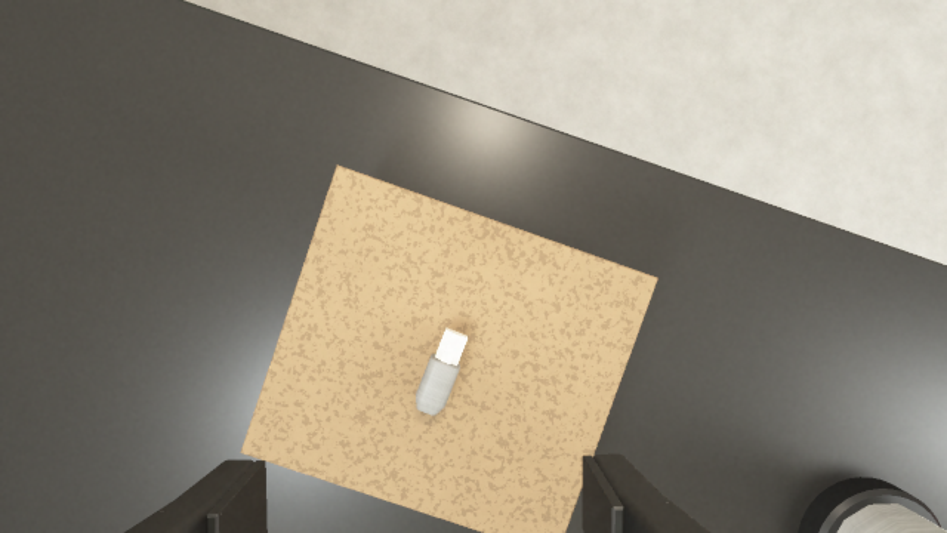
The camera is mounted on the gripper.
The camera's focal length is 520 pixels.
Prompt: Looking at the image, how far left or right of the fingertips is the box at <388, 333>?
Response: Left: 2.8 centimeters.

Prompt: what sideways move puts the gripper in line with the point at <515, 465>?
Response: Right: 3.8 centimeters.

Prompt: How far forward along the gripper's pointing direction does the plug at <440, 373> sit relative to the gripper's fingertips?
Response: 12.3 centimeters.

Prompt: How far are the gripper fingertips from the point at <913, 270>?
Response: 38.9 centimeters.

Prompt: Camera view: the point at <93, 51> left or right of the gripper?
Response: Left.

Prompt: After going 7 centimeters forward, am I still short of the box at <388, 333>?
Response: Yes.

